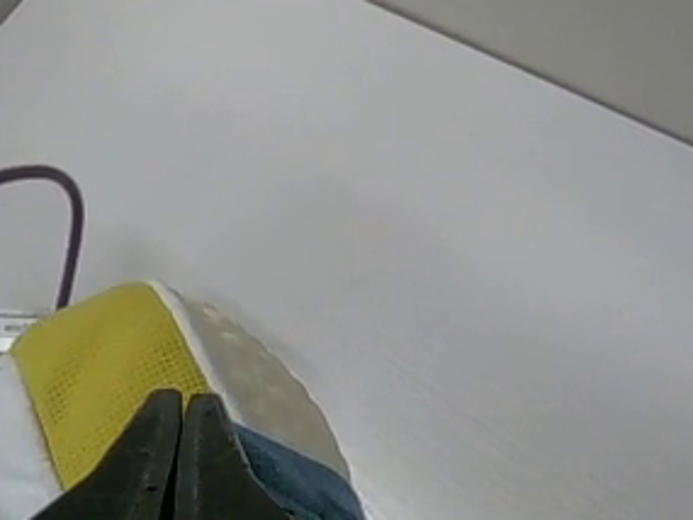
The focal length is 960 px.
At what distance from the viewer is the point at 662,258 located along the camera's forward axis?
1.837 feet

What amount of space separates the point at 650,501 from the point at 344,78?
350 millimetres

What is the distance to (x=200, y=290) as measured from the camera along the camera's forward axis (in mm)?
641

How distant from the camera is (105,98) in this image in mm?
754

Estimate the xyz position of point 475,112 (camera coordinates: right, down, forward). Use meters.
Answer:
(0.082, -0.096, 0.642)

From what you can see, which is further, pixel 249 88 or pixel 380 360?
pixel 249 88

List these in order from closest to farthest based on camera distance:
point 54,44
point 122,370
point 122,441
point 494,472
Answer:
point 122,441
point 122,370
point 494,472
point 54,44

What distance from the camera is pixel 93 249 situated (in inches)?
27.01

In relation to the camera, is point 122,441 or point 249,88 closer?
point 122,441

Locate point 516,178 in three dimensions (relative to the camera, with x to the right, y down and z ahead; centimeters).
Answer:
(10.3, -5.0, 61.1)

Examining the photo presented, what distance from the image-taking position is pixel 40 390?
0.197 meters

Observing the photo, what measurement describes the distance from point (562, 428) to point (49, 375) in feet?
1.254

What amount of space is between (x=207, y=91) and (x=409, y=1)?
0.538 ft

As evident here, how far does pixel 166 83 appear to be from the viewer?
0.740m

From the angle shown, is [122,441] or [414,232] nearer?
[122,441]

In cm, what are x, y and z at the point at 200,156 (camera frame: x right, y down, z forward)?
(-10.8, -7.6, 69.6)

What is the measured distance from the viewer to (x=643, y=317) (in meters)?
0.548

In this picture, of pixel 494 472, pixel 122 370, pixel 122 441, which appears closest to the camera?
pixel 122 441

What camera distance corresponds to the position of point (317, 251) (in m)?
0.629

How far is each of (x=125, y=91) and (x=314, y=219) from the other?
0.717 ft

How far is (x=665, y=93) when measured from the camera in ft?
1.843

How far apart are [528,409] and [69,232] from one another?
363 millimetres

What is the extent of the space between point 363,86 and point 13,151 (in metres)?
0.296
